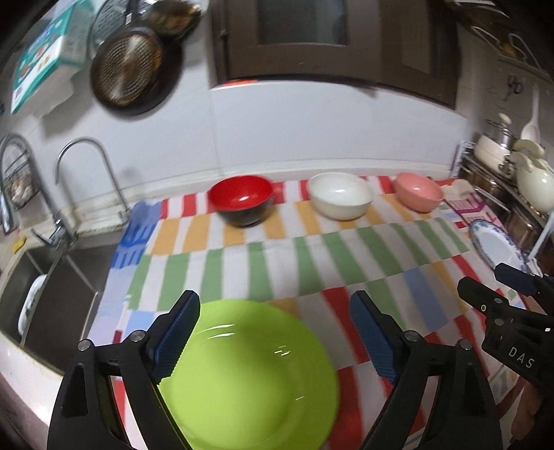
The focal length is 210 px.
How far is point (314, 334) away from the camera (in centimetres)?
21.4

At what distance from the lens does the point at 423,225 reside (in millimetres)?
346

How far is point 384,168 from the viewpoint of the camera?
45.9 cm

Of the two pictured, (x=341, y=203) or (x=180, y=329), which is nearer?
(x=180, y=329)

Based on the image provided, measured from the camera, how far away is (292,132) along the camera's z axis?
1.316 feet

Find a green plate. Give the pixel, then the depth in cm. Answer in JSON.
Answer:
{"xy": [249, 374], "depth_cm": 17.9}

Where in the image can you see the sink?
(52,294)

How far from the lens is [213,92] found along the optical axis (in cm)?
32.4

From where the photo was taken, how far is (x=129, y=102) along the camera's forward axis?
0.270m

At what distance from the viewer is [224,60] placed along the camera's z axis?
326 mm

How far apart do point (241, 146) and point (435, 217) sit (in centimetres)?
44.4

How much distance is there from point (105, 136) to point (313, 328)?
54.1 cm

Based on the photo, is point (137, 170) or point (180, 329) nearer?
point (180, 329)

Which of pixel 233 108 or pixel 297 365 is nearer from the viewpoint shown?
pixel 297 365

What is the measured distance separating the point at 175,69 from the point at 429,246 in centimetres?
55.8

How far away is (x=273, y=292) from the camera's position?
0.860ft

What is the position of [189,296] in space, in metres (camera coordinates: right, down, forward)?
(-0.042, 0.031, 0.097)

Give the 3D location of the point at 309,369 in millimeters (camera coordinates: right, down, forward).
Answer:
(33, 128, 173)

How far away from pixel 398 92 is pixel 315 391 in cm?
59.7
